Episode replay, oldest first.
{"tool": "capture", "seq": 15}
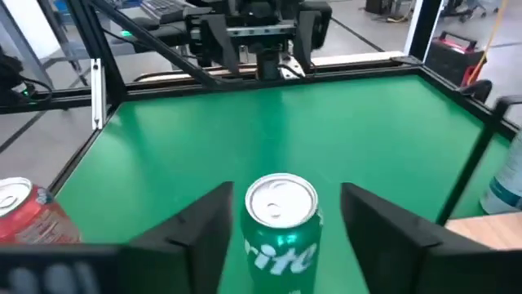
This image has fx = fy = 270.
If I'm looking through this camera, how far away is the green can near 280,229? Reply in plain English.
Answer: The depth is 0.174 m.
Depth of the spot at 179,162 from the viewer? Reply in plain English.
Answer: Approximately 0.433 m.
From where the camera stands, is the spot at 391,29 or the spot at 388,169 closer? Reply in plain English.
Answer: The spot at 388,169 is nearer the lens.
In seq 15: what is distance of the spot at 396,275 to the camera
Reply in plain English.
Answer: 0.069 m or so.
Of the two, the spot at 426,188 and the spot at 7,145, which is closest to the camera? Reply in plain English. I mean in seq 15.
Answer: The nearer one is the spot at 426,188.
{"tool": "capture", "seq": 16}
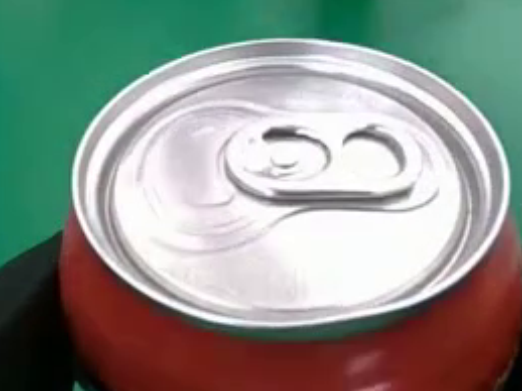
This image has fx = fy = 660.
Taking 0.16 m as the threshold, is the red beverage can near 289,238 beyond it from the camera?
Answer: No.
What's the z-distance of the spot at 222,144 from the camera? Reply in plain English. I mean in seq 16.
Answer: 0.086 m.
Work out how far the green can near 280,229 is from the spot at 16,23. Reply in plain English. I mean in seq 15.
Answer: Roughly 3.441 m.
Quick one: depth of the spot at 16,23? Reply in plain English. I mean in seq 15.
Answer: Close to 2.422 m.
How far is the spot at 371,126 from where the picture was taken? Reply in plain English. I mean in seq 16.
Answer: It's roughly 0.088 m from the lens.
